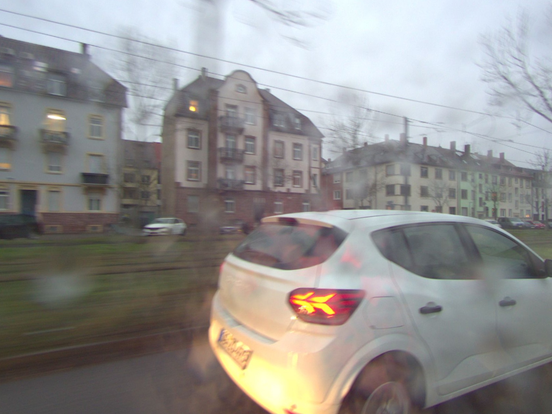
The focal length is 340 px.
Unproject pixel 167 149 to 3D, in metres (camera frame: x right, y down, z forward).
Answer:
(-12.73, -6.47, 40.31)

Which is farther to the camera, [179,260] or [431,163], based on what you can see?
[431,163]

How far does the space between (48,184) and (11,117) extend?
6112mm

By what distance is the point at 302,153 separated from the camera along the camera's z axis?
4477 centimetres

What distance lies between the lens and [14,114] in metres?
30.0

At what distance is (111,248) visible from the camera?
1291 centimetres

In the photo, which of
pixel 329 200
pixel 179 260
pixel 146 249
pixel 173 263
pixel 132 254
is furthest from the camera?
pixel 329 200

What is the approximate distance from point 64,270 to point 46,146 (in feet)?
94.7

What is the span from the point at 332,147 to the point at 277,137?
20.9 metres

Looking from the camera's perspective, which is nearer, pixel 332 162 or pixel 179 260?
pixel 179 260

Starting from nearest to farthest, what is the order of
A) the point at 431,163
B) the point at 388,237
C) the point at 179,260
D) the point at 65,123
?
the point at 388,237 → the point at 179,260 → the point at 65,123 → the point at 431,163

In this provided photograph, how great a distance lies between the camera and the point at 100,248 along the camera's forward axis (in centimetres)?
1320

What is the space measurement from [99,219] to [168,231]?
11372mm

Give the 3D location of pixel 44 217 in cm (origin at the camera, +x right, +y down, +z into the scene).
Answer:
(-2073, 91, 3090)

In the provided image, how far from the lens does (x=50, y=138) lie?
31.4m

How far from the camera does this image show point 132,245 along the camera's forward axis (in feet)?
46.3

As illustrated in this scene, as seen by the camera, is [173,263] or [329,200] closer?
[173,263]

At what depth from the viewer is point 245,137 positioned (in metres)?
39.8

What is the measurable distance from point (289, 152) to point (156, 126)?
29491mm

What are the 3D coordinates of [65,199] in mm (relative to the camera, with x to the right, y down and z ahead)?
(-19327, -642, 31738)

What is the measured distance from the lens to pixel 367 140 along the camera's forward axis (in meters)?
21.8

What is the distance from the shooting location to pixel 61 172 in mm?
31571

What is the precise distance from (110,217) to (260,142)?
1839cm
